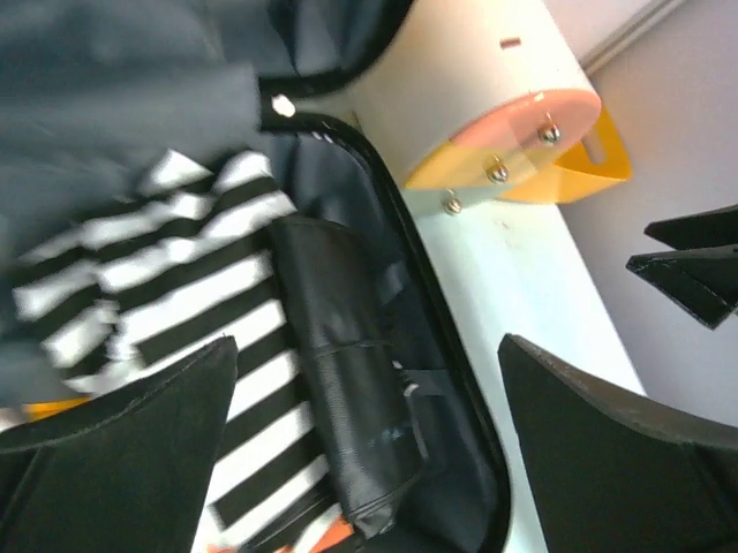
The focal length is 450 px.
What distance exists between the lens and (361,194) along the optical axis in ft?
1.448

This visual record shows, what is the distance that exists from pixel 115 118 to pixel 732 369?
0.890m

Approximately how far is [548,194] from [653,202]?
183 mm

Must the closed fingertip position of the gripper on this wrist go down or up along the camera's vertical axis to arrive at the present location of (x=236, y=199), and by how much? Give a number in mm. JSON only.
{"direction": "up", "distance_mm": 81}

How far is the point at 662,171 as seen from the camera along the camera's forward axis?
72.9 cm

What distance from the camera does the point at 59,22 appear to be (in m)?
0.310

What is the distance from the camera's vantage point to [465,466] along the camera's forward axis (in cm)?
39.0

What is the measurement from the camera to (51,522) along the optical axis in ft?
0.213

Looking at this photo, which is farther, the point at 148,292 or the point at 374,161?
the point at 374,161

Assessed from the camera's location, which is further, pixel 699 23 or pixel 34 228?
pixel 699 23

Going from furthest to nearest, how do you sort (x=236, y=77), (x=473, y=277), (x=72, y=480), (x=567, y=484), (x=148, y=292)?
(x=473, y=277) → (x=236, y=77) → (x=148, y=292) → (x=567, y=484) → (x=72, y=480)

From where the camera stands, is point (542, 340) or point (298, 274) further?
point (542, 340)

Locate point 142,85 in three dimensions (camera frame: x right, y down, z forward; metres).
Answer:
(-0.162, -0.141, 0.321)

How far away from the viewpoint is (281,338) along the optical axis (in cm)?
33.1

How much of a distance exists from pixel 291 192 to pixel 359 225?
0.079 m

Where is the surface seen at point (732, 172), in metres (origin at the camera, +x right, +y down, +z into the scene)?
(0.548, -0.163, 0.659)

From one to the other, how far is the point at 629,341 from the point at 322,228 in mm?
696

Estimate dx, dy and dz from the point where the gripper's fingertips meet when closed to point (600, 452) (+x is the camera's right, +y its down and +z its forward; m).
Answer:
(0.045, 0.014, -0.067)

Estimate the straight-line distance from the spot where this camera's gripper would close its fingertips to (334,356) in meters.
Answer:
0.191

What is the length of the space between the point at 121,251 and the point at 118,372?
0.081m

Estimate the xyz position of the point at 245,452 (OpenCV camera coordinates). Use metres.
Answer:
(-0.081, 0.114, 0.297)

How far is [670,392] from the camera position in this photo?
2.537 feet

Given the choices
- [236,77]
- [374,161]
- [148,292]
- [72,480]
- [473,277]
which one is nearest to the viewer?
[72,480]

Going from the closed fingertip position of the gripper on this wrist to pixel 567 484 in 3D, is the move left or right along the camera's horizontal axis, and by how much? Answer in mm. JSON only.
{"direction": "right", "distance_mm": 45}

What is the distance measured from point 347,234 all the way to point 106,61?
22.2 cm

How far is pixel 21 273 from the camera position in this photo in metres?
0.303

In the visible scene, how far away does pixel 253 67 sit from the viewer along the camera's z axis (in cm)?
36.8
